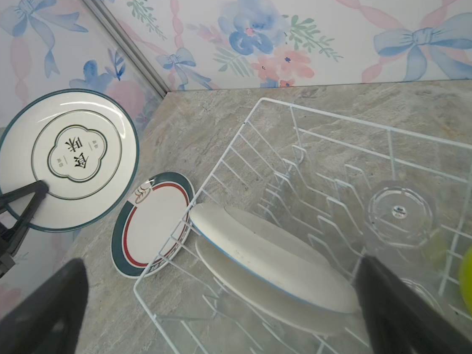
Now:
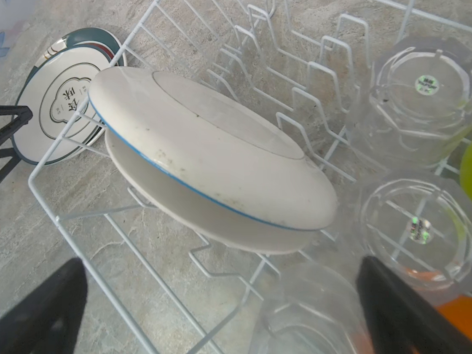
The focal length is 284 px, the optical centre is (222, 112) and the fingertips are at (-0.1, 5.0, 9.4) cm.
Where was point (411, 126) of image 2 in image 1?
[393, 240]
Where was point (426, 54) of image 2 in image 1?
[396, 191]
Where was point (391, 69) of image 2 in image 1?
[375, 202]
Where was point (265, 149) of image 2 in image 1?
[304, 258]
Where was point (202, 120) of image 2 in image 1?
[259, 236]
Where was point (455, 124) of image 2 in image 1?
[421, 238]
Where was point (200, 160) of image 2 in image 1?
[262, 260]
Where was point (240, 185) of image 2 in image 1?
[291, 279]
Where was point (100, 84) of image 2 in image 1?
[198, 214]
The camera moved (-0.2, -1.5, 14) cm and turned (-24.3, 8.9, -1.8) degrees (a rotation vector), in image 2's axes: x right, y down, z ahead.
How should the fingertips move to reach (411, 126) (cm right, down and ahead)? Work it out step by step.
Match in image 1: (393, 240)
Lens distortion: small
Without the rotation = (393, 240) rotated by (24.3, -8.9, 1.8) degrees = (324, 111)
Parallax in x = 324 - 411 = -87 px
Pixels from centre = 324 - 222 = 102 px
Depth = (focal length * move right - pixels from centre * move ahead) / parallax = (284 * (-0.2) - 102 * 14) / (-87) = (-56.8 - 1428) / (-87) = -1484.8 / (-87) = 17.1 cm
Right of the camera = (x - centre x) * depth / focal length = (411 - 222) * 17.1 / 284 = 11.4 cm
Down from the camera = (y - centre y) * depth / focal length = (126 - 112) * 17.1 / 284 = 0.8 cm
Offset = (right, down, depth) - fingertips = (11.4, 0.8, 17.1) - (-0.1, 5.0, 9.4) = (11.5, -4.2, 7.7) cm
Between the fingers? no
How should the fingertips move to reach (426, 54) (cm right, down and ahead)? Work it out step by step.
Match in image 1: (396, 191)
Lens distortion: small
Without the rotation = (396, 191) rotated by (24.3, -8.9, 1.8) degrees = (336, 71)
Parallax in x = 336 - 426 = -90 px
Pixels from centre = 336 - 222 = 114 px
Depth = (focal length * move right - pixels from centre * move ahead) / parallax = (284 * (-0.2) - 114 * 14) / (-90) = (-56.8 - 1596) / (-90) = -1652.8 / (-90) = 18.4 cm
Right of the camera ~ 13.3 cm
Down from the camera ~ -3.5 cm
Offset = (right, down, depth) - fingertips = (13.3, -3.5, 18.4) - (-0.1, 5.0, 9.4) = (13.4, -8.5, 9.0) cm
Between the fingers? no
